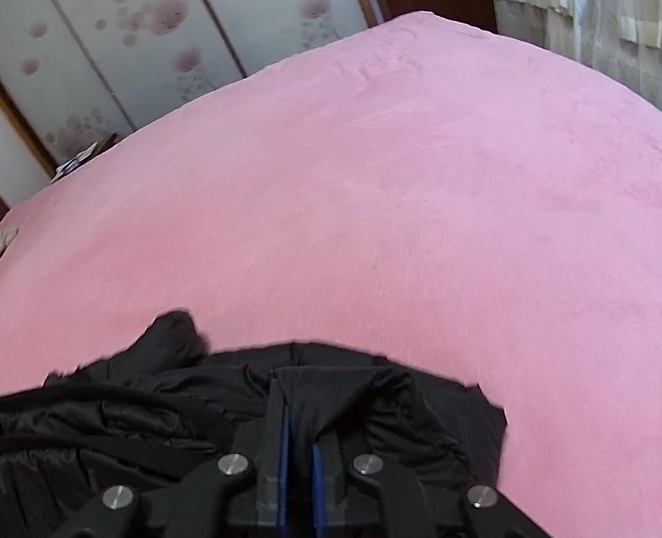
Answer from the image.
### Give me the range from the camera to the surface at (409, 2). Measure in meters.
2.005 meters

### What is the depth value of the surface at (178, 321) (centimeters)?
29.5 centimeters

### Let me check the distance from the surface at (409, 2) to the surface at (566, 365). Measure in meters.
2.618 meters

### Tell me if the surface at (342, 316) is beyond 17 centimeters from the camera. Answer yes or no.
yes

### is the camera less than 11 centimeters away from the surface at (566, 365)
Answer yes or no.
no

